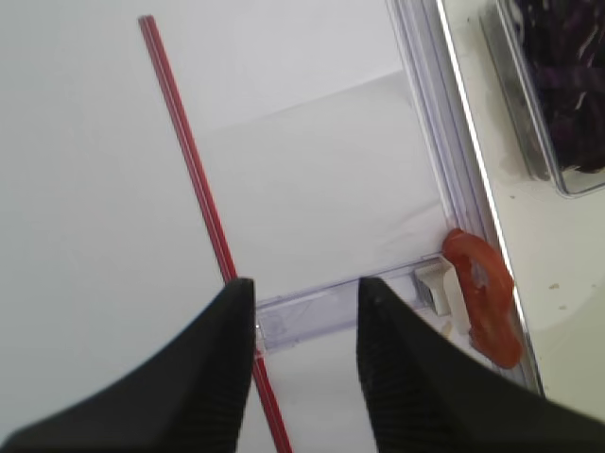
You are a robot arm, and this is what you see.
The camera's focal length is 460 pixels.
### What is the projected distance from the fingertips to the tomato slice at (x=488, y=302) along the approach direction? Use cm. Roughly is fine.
15 cm or so.

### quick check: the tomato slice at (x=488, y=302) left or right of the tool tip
For the tomato slice at (x=488, y=302), it's right.

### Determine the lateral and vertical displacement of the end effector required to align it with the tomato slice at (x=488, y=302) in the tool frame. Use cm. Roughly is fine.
Go 12 cm to the right and 9 cm down.

